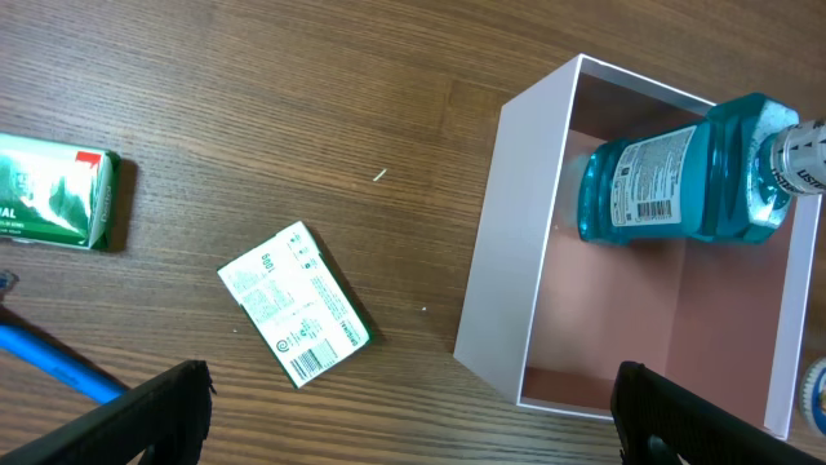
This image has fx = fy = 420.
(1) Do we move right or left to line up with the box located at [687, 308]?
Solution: Right
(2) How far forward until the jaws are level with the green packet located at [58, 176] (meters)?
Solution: ~0.140 m
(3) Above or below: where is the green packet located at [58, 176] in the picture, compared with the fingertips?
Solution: Above
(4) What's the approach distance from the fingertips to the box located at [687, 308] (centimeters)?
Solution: ~20.7 cm
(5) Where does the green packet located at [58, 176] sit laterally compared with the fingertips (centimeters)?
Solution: Left by 18.8 cm
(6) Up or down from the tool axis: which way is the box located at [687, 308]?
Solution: Down
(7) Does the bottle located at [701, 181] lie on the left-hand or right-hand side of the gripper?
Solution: Right
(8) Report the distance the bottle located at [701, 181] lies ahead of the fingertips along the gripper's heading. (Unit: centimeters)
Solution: ~14.3 cm
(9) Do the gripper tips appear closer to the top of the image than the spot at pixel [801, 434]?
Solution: Yes
